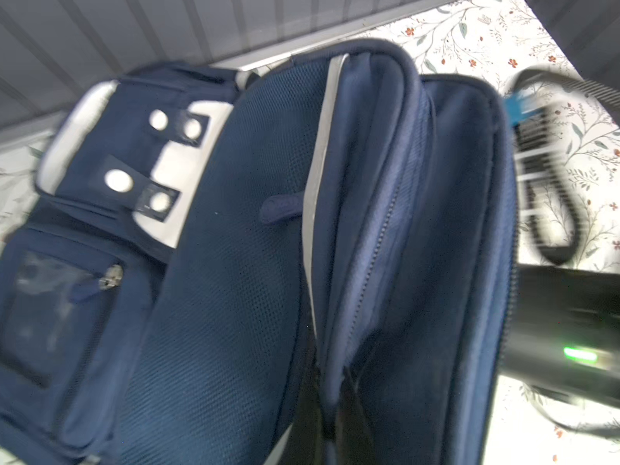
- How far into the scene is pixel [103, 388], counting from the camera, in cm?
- 21.2 cm
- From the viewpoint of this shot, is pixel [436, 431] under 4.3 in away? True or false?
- True
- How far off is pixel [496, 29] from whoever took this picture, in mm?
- 415 mm
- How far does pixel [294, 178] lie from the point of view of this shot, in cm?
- 14.0 cm
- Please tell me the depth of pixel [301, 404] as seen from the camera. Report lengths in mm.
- 75 mm
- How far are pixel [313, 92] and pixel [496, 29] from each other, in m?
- 0.486 m
